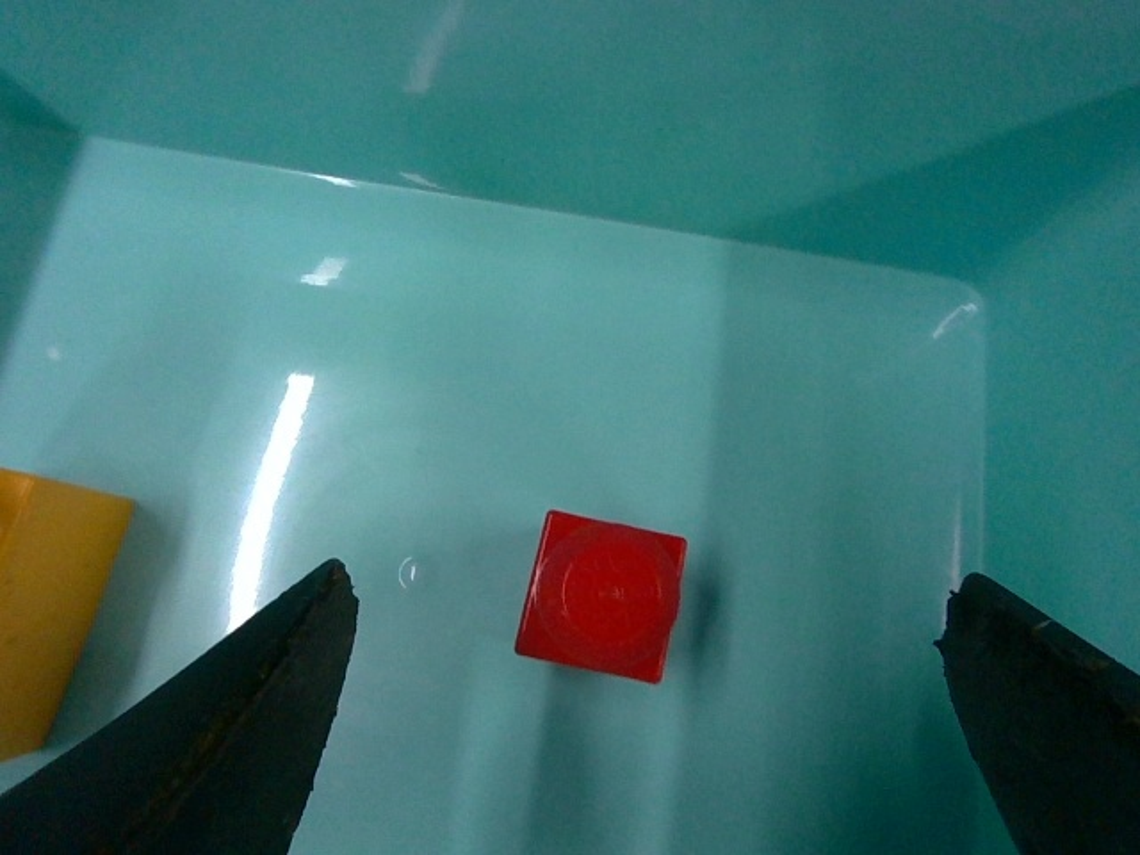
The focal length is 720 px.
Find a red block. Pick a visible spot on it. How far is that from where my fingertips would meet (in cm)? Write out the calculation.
Where the fingertips would meet: at (643, 606), depth ≈ 10.1 cm
Red block: at (602, 597), depth ≈ 14.0 cm
Ahead = object depth − fingertip depth = 14.0 − 10.1 = 3.9 cm
Right of the fingertips ≈ -0.5 cm
Down from the fingertips ≈ 0.7 cm
Straight-line distance = √(ahead² + right² + down²) = √(3.9² + (-0.5)² + 0.7²) = 4.0 cm
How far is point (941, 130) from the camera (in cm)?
14.2
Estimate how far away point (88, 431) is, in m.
0.179
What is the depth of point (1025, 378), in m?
0.180
